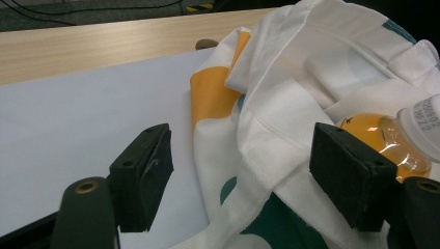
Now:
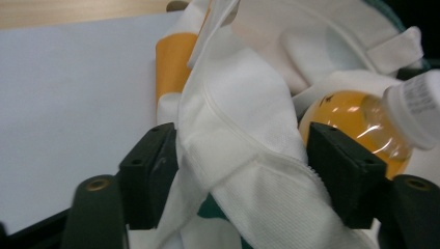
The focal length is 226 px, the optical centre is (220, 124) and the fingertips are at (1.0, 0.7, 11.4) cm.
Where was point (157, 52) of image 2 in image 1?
[191, 84]
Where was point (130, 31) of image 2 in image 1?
[167, 68]
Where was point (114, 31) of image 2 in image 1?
[154, 69]
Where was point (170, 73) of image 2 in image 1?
[205, 101]
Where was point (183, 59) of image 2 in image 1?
[216, 89]
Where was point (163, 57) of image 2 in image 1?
[198, 88]
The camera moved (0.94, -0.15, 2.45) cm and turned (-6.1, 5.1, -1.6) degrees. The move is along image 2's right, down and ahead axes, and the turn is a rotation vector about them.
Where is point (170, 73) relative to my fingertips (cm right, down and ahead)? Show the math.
In image 1: (205, 101)
Lens distortion: small
Corrected for the turn = (205, 101) rotated by (6.1, -5.1, 1.6) degrees = (185, 75)
Parallax in x = 185 - 170 = 15 px
Pixels from centre = 185 - 220 = -35 px
Depth = (focal length × move right - pixels from centre × move ahead) / parallax = (226 × 0.94 - (-35) × 2.45) / 15 = (212.44 - (-85.75)) / 15 = 298.19 / 15 = 19.9 cm
Right of the camera = (x - centre x) × depth / focal length = (170 - 220) × 19.9 / 226 = -4.4 cm
Down from the camera = (y - centre y) × depth / focal length = (73 - 124) × 19.9 / 226 = -4.5 cm
From the fingertips = (right, down, depth) - fingertips = (-4.4, -4.5, 19.9) - (1.0, 0.7, 11.4) = (-5.4, -5.2, 8.5) cm
Would closing now pinch that exact spot? no
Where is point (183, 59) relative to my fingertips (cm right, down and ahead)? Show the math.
In image 1: (216, 89)
Lens distortion: small
Corrected for the turn = (216, 89) rotated by (6.1, -5.1, 1.6) degrees = (197, 63)
Parallax in x = 197 - 183 = 14 px
Pixels from centre = 197 - 220 = -23 px
Depth = (focal length × move right - pixels from centre × move ahead) / parallax = (226 × 0.94 - (-23) × 2.45) / 14 = (212.44 - (-56.35)) / 14 = 268.79 / 14 = 19.2 cm
Right of the camera = (x - centre x) × depth / focal length = (183 - 220) × 19.2 / 226 = -3.1 cm
Down from the camera = (y - centre y) × depth / focal length = (59 - 124) × 19.2 / 226 = -5.5 cm
From the fingertips = (right, down, depth) - fingertips = (-3.1, -5.5, 19.2) - (1.0, 0.7, 11.4) = (-4.1, -6.2, 7.8) cm
Would closing now pinch that exact spot? no
